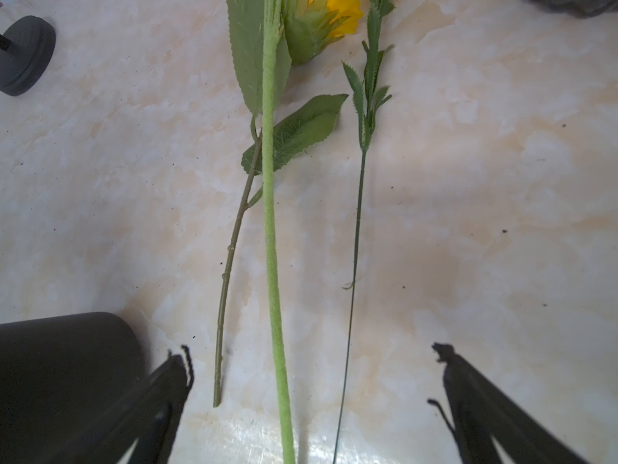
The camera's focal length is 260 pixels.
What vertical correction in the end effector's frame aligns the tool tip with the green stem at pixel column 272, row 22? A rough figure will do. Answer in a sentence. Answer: It's 12 cm up.
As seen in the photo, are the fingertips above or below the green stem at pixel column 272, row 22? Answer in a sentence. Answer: The fingertips appear below the green stem at pixel column 272, row 22 in the photo.
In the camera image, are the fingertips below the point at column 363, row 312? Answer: Yes.
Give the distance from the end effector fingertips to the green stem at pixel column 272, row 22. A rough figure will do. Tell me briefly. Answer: 19 cm away.
